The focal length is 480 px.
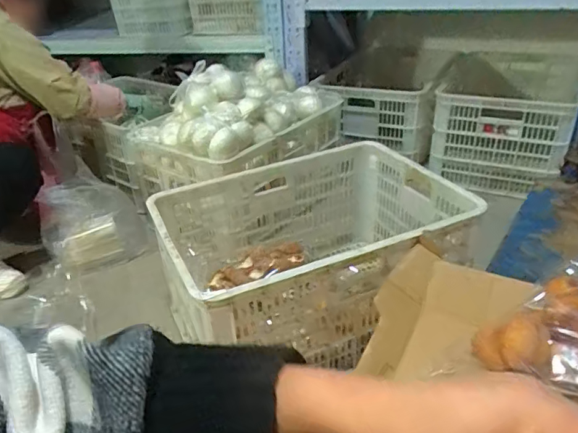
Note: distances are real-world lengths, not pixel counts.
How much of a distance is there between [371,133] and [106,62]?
1073 millimetres

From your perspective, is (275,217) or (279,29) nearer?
(275,217)

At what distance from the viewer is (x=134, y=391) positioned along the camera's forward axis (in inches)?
9.42

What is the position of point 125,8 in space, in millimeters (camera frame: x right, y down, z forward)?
(-600, -763, 1725)

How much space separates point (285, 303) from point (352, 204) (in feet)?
1.757

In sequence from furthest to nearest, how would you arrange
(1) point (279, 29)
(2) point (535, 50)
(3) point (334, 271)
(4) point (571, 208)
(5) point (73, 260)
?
(2) point (535, 50), (1) point (279, 29), (5) point (73, 260), (4) point (571, 208), (3) point (334, 271)

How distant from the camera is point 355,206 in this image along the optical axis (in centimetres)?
132.6

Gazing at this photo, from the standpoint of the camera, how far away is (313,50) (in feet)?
5.493

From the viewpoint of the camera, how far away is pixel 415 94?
1640 millimetres

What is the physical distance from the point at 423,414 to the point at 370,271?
69.6 centimetres

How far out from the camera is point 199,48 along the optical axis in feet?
5.720

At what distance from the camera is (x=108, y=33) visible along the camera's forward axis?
1.846 m

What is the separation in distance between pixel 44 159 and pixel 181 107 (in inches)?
19.87

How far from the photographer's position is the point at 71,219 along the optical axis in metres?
1.344

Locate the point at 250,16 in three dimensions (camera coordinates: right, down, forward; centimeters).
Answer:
(-14.0, -72.1, 173.0)

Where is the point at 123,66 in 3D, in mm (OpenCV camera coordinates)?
(-647, -585, 1839)

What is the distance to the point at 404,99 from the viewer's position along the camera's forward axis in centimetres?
164.9

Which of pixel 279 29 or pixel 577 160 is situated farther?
pixel 279 29

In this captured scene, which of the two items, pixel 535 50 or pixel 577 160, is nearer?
pixel 577 160

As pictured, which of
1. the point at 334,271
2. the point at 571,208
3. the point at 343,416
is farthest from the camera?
the point at 571,208

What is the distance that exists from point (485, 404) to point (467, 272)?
0.719 metres

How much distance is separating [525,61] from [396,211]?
113.5cm

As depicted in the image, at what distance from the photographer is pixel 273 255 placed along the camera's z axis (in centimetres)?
121.8
